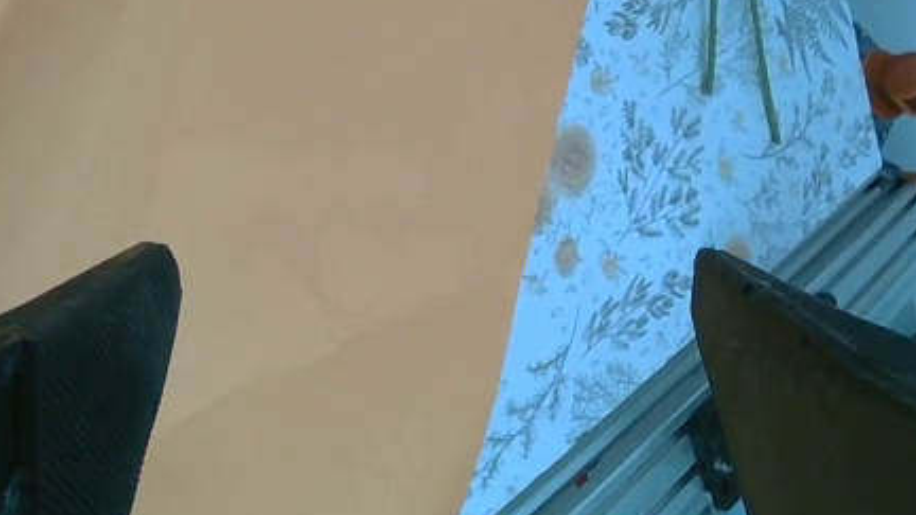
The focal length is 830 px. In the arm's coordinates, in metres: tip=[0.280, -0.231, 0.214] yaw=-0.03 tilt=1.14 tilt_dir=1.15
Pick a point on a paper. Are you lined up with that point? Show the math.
Paper: at (251, 60)
Where the gripper would land if lowered straight down: (93, 263)
Gap right in the image ≈ 0.059 m
Gap up in the image ≈ 0.085 m
Image right, in the arm's axes = (cos(yaw), sin(yaw)) = (cos(-0.03), sin(-0.03)) = (1.000, -0.030)
Image up, in the arm's axes = (-sin(yaw), cos(yaw)) = (0.030, 1.000)
Move = gap right · image right + gap up · image up = 0.059 · (1.000, -0.030) + 0.085 · (0.030, 1.000) = (0.062, 0.083) m
New position = tip + move = (0.280, -0.231) + (0.062, 0.083) = (0.342, -0.148) m
Distance to move = √(0.062² + 0.083²) = 0.104 m
Lined up (within 0.02 m)? 0.104 ≥ 0.02, so no
